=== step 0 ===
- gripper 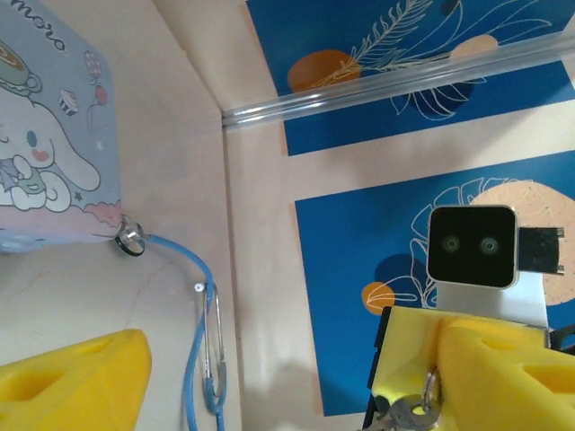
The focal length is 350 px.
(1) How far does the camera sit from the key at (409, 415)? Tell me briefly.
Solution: Looks like 11.3 centimetres.
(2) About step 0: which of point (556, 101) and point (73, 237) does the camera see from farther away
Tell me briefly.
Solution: Point (556, 101) is further.
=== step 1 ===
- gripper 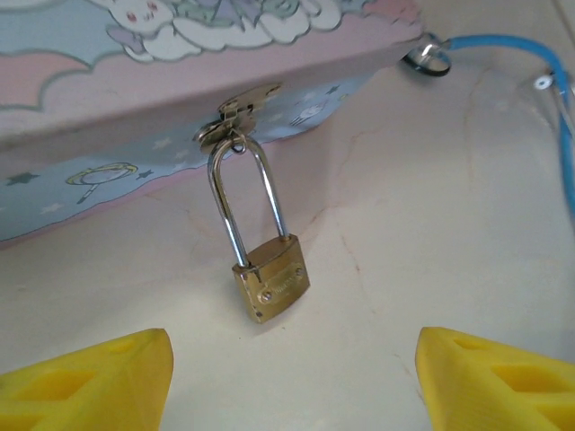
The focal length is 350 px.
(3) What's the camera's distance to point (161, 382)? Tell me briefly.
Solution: Close to 8.7 centimetres.
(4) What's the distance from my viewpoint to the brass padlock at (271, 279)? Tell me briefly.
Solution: Approximately 13.8 centimetres.
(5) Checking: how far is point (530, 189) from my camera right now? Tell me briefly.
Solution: The camera is 28.7 centimetres from point (530, 189).
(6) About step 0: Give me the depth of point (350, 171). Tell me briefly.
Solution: It's about 77.6 centimetres away.
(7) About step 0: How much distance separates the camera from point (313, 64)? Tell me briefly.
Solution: I'd estimate 74.7 centimetres.
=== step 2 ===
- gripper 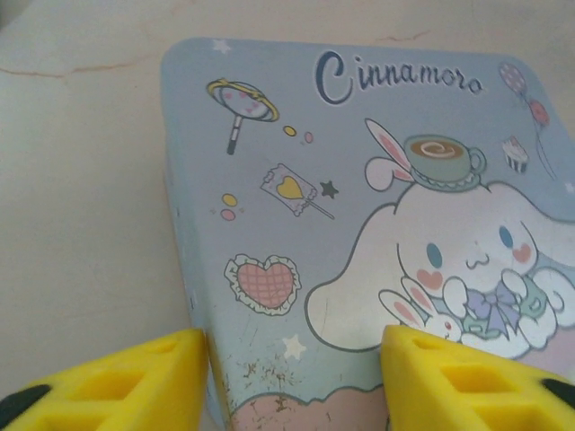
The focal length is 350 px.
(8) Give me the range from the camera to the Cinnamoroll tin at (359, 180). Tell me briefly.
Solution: 11.1 centimetres.
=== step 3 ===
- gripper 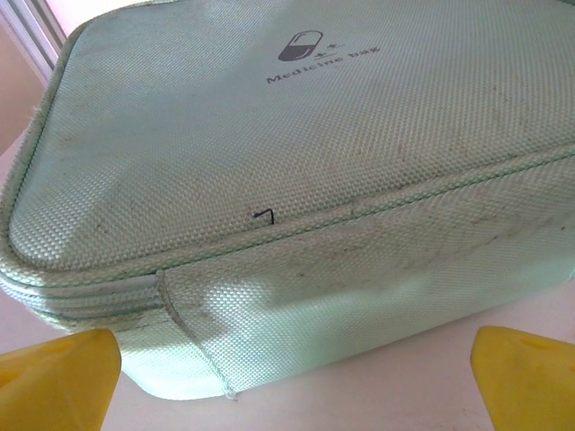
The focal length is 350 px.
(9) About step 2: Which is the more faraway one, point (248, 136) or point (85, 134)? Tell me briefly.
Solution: Point (85, 134) is deeper.
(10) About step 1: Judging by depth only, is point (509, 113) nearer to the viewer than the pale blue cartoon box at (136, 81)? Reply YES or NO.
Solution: NO
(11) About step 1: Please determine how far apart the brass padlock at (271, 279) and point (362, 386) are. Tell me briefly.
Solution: Approximately 7.4 centimetres.
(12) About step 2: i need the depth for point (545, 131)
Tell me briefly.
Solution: Roughly 15.3 centimetres.
